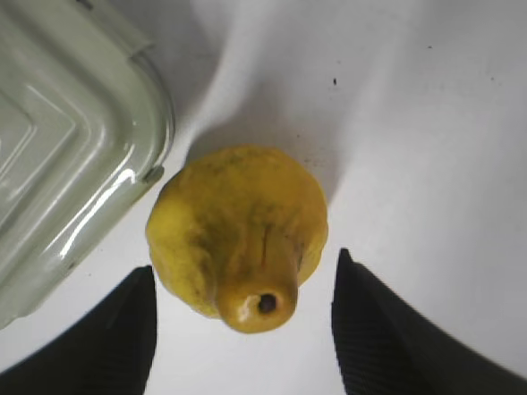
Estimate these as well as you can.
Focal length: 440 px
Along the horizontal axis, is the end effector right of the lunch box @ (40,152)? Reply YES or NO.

YES

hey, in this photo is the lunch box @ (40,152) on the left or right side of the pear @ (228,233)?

left

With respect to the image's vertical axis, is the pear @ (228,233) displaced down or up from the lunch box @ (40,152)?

down

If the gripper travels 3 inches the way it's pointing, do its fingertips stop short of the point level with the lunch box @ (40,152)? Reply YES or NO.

NO

